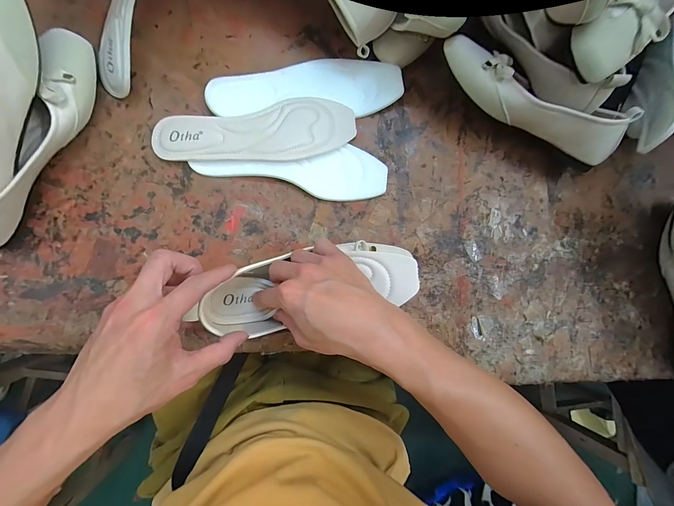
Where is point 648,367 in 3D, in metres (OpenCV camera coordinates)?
(0.444, 0.163, 0.416)

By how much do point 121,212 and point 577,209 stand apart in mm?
603

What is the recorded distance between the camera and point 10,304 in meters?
0.326

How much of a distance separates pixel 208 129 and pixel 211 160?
0.036 m

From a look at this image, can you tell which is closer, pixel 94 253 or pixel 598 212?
pixel 94 253

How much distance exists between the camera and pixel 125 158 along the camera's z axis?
0.349 m

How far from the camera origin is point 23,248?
0.330 m

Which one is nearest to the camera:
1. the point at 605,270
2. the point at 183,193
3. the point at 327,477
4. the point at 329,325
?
the point at 329,325

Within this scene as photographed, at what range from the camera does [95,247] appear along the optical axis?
13.42 inches

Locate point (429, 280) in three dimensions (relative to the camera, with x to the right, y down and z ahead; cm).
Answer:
(12.1, 3.6, 38.5)

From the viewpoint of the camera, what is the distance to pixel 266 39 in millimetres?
380

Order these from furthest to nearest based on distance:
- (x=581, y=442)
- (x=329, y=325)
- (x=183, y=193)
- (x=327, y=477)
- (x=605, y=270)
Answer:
(x=581, y=442) → (x=605, y=270) → (x=183, y=193) → (x=327, y=477) → (x=329, y=325)

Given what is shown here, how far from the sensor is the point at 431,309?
0.381 meters

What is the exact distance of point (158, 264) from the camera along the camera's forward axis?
242mm

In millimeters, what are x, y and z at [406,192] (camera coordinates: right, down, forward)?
(92, -81, 389)

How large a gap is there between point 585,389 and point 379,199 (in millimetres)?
1244

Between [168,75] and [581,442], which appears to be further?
[581,442]

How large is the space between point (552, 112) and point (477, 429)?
347 mm

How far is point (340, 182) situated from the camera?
37.6cm

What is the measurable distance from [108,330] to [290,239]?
202 mm

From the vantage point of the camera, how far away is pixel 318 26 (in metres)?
0.397

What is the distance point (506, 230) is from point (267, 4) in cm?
44.1

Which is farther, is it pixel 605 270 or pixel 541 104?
pixel 605 270
